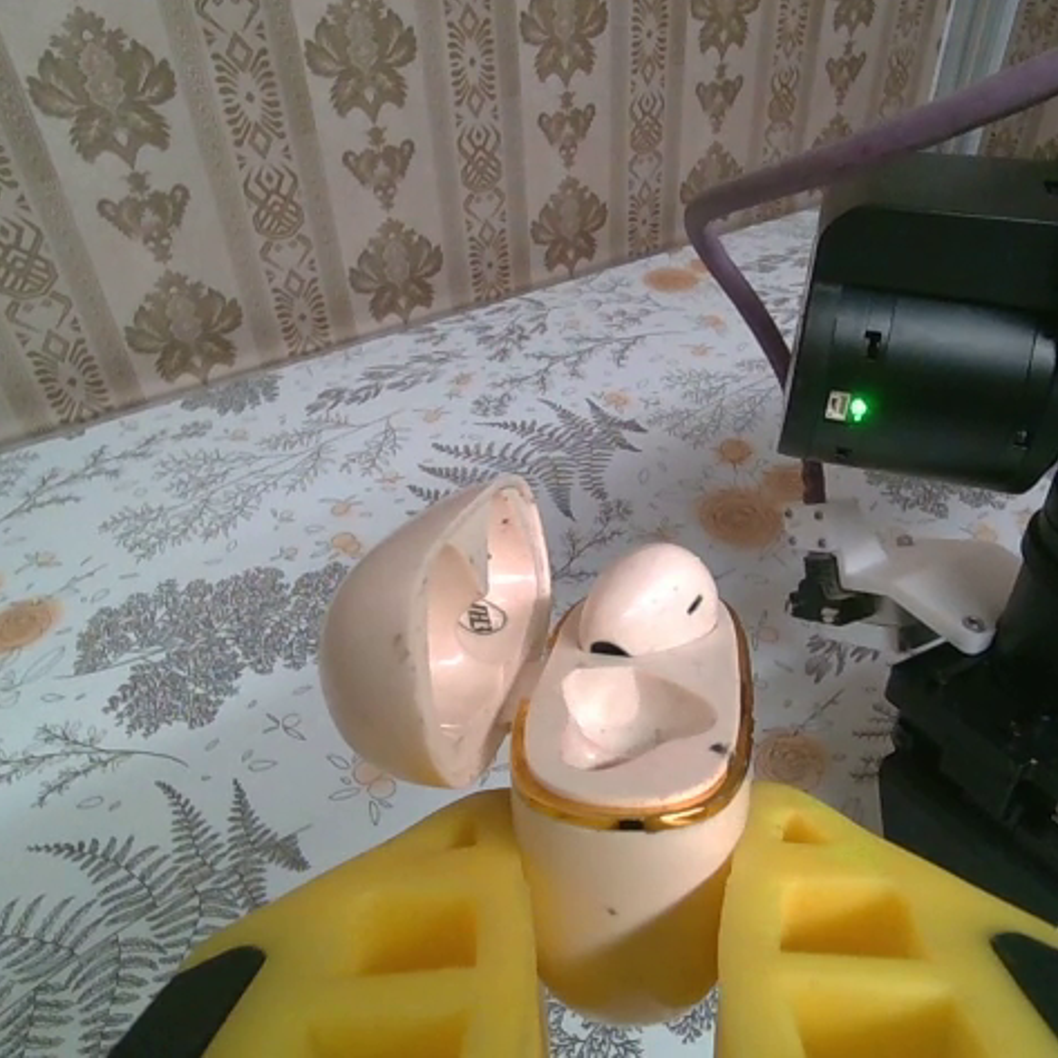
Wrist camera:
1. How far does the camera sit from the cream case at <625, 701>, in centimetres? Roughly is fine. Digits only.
8
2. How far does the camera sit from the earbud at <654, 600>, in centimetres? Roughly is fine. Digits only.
9
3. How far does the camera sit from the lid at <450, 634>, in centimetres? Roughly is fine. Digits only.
9
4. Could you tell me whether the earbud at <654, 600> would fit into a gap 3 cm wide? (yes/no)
Yes
